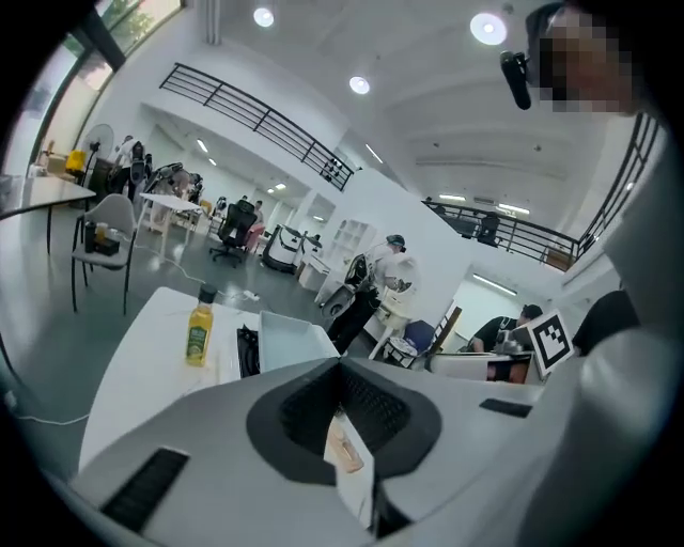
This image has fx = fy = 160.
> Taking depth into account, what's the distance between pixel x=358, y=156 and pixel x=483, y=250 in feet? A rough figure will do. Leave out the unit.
16
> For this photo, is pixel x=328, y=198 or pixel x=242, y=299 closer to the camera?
pixel x=242, y=299
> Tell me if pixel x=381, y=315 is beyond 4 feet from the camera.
Yes.
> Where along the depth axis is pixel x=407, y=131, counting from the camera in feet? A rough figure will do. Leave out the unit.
13
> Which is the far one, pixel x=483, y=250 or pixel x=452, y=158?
pixel x=452, y=158
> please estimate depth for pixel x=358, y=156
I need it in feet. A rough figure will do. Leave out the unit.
16
